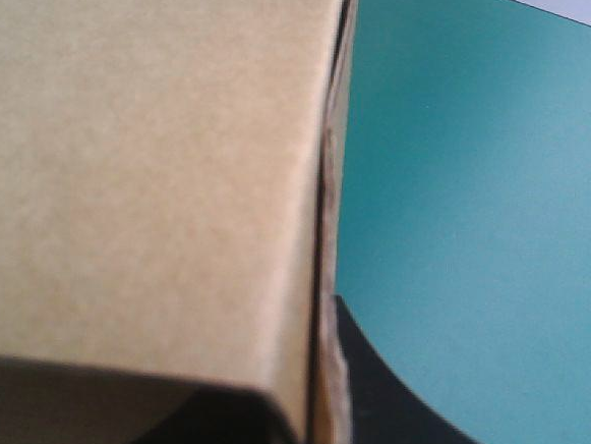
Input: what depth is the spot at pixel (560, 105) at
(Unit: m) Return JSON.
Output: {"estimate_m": 0.350}
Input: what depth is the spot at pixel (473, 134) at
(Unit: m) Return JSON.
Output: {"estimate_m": 0.335}
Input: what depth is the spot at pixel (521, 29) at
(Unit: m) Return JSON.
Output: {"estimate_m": 0.401}
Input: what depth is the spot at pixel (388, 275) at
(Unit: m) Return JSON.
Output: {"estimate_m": 0.276}
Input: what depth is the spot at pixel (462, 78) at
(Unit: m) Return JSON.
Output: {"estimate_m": 0.367}
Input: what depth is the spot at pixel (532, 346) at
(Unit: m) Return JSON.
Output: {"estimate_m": 0.254}
